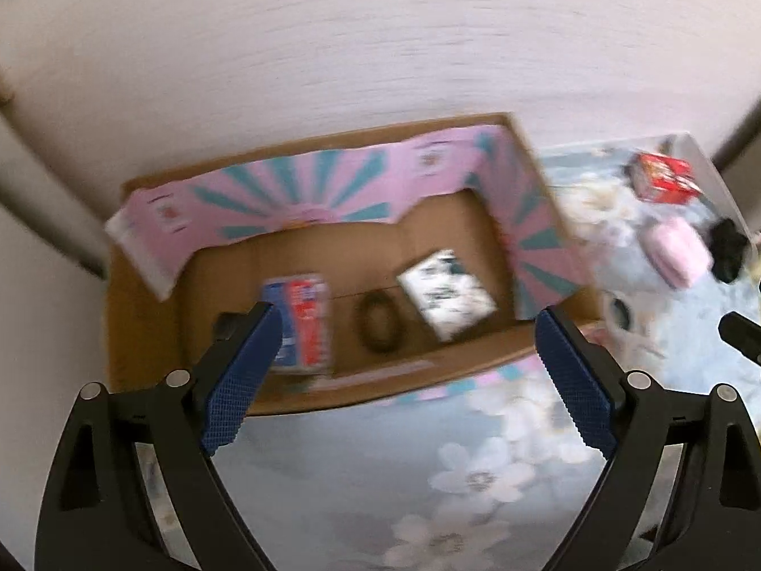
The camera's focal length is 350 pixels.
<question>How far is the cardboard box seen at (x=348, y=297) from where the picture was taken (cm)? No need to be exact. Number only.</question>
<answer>29</answer>
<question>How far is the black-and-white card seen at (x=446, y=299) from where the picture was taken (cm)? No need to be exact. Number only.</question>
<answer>28</answer>
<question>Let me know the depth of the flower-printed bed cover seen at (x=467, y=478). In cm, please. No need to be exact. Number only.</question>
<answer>23</answer>
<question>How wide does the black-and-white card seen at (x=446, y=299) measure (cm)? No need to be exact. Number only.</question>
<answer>6</answer>
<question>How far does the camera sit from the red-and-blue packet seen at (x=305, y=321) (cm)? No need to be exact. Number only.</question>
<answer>26</answer>
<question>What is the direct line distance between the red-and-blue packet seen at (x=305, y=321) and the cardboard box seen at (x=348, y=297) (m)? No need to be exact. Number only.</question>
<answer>0.04</answer>
